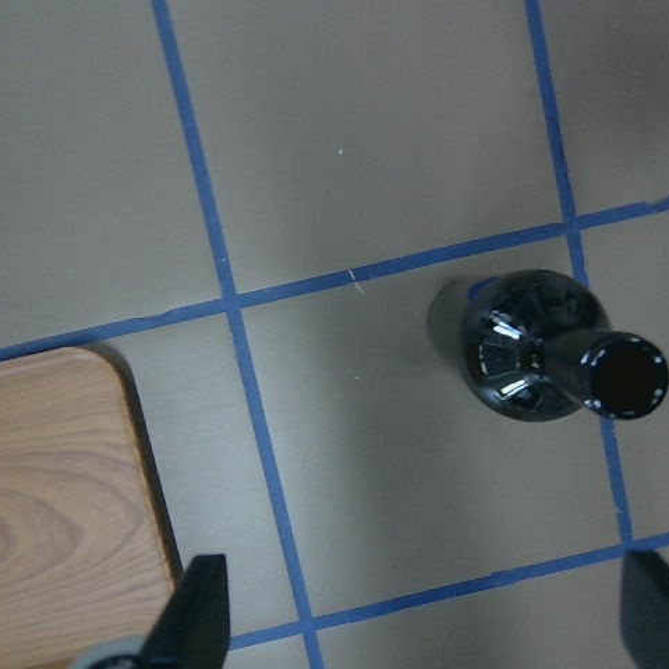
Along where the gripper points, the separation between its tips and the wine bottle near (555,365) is 8.7 cm.
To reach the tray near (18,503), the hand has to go left.
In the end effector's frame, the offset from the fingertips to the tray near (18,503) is 25.8 cm to the left, 8.9 cm down and 28.1 cm forward.
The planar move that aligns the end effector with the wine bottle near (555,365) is 5.7 cm to the right and 3.8 cm up.
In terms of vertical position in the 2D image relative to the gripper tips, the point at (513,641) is further down.
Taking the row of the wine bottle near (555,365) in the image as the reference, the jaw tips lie below it.
